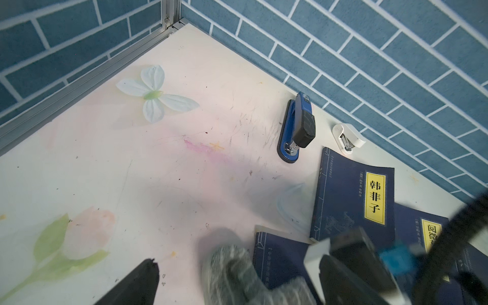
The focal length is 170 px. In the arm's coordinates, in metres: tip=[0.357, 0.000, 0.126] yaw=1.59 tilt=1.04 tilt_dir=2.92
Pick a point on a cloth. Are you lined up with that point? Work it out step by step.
Cloth: pixel (232, 284)
Where the gripper would land if it went straight down: (199, 264)
Offset right in the image ≈ 0.034 m
Offset up in the image ≈ -0.017 m
Image right, in the arm's axes = (cos(yaw), sin(yaw)) = (cos(1.59), sin(1.59)) = (-0.019, 1.000)
Image up, in the arm's axes = (-sin(yaw), cos(yaw)) = (-1.000, -0.019)
Move = offset right × image right + offset up × image up = 0.034 × (-0.019, 1.000) + (-0.017) × (-1.000, -0.019) = (0.016, 0.034) m
Target = tip + move = (0.357, 0.000) + (0.016, 0.034) = (0.373, 0.034) m
Distance to move = √(0.016² + 0.034²) = 0.038 m
Lined up (within 0.02 m)? 0.038 ≥ 0.02, so no
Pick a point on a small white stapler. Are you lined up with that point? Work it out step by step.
Small white stapler: pixel (348, 137)
Where the gripper would land if it went straight down: (199, 264)
Offset right in the image ≈ 0.278 m
Offset up in the image ≈ 0.215 m
Image right, in the arm's axes = (cos(yaw), sin(yaw)) = (cos(1.59), sin(1.59)) = (-0.019, 1.000)
Image up, in the arm's axes = (-sin(yaw), cos(yaw)) = (-1.000, -0.019)
Move = offset right × image right + offset up × image up = 0.278 × (-0.019, 1.000) + 0.215 × (-1.000, -0.019) = (-0.220, 0.274) m
Target = tip + move = (0.357, 0.000) + (-0.220, 0.274) = (0.137, 0.274) m
Distance to move = √((-0.220)² + 0.274²) = 0.351 m
Lined up (within 0.02 m)? 0.351 ≥ 0.02, so no
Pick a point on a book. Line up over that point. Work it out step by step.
Book: pixel (354, 197)
Where the gripper would land if it went straight down: (199, 264)
Offset right in the image ≈ 0.254 m
Offset up in the image ≈ 0.094 m
Image right, in the arm's axes = (cos(yaw), sin(yaw)) = (cos(1.59), sin(1.59)) = (-0.019, 1.000)
Image up, in the arm's axes = (-sin(yaw), cos(yaw)) = (-1.000, -0.019)
Move = offset right × image right + offset up × image up = 0.254 × (-0.019, 1.000) + 0.094 × (-1.000, -0.019) = (-0.099, 0.252) m
Target = tip + move = (0.357, 0.000) + (-0.099, 0.252) = (0.258, 0.252) m
Distance to move = √((-0.099)² + 0.252²) = 0.271 m
Already lined up (within 0.02 m)? 0.271 ≥ 0.02, so no
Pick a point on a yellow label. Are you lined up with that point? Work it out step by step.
Yellow label: pixel (375, 199)
Where the gripper would land if it went straight down: (199, 264)
Offset right in the image ≈ 0.286 m
Offset up in the image ≈ 0.091 m
Image right, in the arm's axes = (cos(yaw), sin(yaw)) = (cos(1.59), sin(1.59)) = (-0.019, 1.000)
Image up, in the arm's axes = (-sin(yaw), cos(yaw)) = (-1.000, -0.019)
Move = offset right × image right + offset up × image up = 0.286 × (-0.019, 1.000) + 0.091 × (-1.000, -0.019) = (-0.096, 0.284) m
Target = tip + move = (0.357, 0.000) + (-0.096, 0.284) = (0.261, 0.284) m
Distance to move = √((-0.096)² + 0.284²) = 0.300 m
Lined up (within 0.02 m)? 0.300 ≥ 0.02, so no
